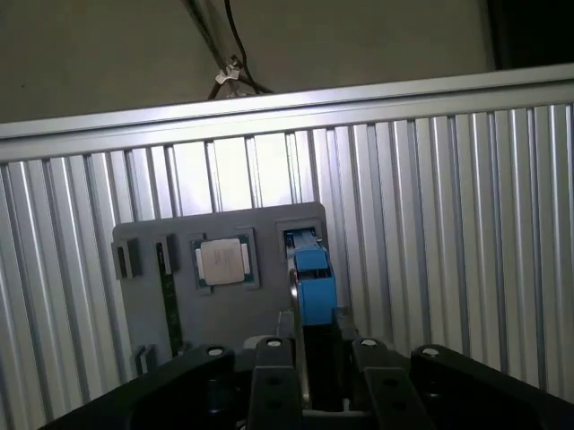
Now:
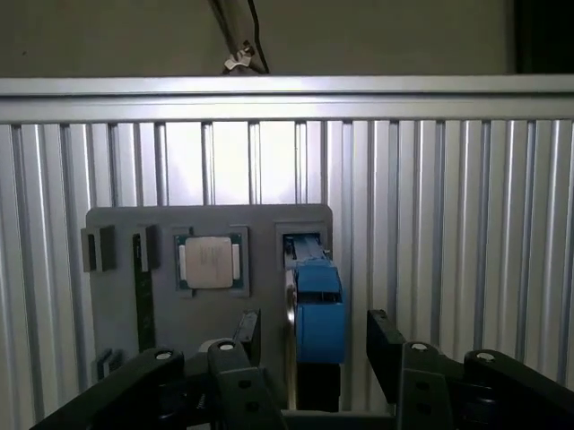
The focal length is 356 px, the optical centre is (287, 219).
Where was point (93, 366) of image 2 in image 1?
[131, 361]
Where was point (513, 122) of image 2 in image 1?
[474, 114]
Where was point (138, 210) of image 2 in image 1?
[157, 223]
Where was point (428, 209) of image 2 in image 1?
[407, 197]
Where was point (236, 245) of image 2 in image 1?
[244, 245]
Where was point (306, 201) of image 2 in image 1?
[301, 200]
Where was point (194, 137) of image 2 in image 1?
[198, 154]
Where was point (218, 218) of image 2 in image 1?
[226, 222]
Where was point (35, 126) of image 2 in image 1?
[62, 159]
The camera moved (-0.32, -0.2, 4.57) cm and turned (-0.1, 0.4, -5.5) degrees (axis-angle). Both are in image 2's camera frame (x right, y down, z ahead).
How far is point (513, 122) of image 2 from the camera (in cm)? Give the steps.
Match in image 1: (474, 114)
Lens distortion: small
Corrected for the turn = (474, 114) rotated by (0.1, -0.4, 5.5) degrees = (480, 132)
Shift in x = 480 - 513 = -33 px
Pixels from centre = 480 - 287 = 193 px
Depth = (focal length * move right - pixels from centre * move ahead) / shift = (356 * (-0.32) - 193 * 4.57) / (-33) = (-113.92 - 882.01) / (-33) = -995.93 / (-33) = 30.2 cm
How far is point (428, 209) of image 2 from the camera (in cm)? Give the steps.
Match in image 1: (407, 197)
Lens distortion: small
Corrected for the turn = (407, 197) rotated by (0.1, -0.4, 5.5) degrees = (406, 208)
Shift in x = 406 - 428 = -22 px
Pixels from centre = 406 - 287 = 119 px
Depth = (focal length * move right - pixels from centre * move ahead) / shift = (356 * (-0.32) - 119 * 4.57) / (-22) = (-113.92 - 543.83) / (-22) = -657.75 / (-22) = 29.9 cm
